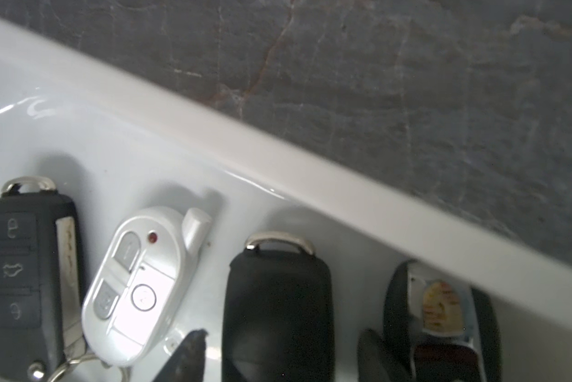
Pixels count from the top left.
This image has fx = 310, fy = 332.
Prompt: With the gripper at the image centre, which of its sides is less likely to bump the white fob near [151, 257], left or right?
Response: Right.

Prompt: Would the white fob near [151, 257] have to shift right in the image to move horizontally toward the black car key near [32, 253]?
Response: No.

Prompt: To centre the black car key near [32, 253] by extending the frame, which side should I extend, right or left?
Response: Left.

